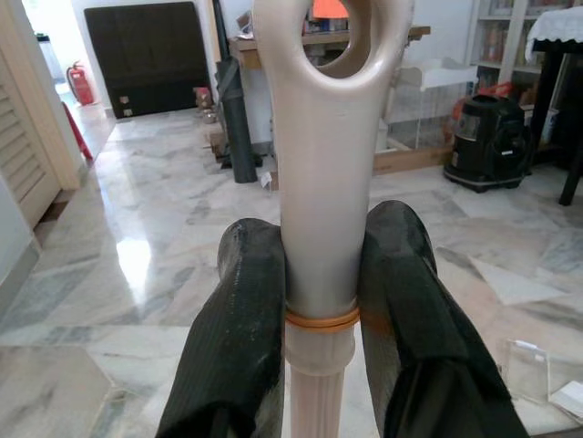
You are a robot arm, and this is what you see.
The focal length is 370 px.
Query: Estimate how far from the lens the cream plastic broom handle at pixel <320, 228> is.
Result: About 8.1 centimetres.
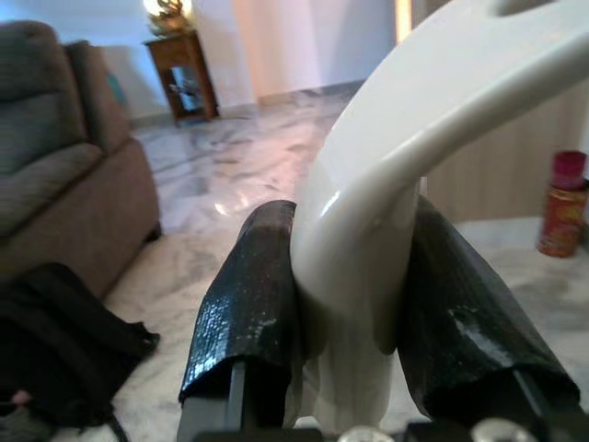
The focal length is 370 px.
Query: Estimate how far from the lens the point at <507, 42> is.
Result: About 6.1 centimetres.
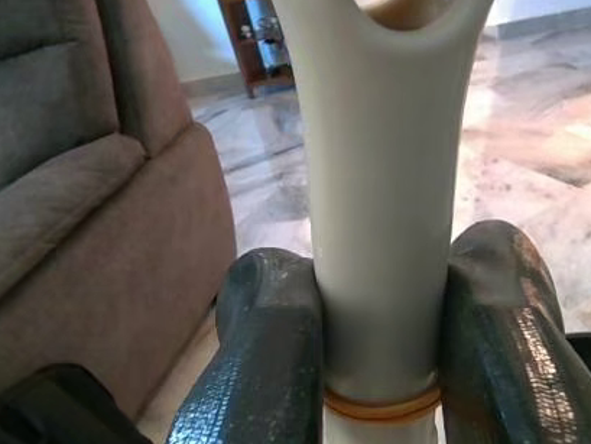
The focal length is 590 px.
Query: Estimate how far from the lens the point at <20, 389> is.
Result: About 86.0 centimetres.
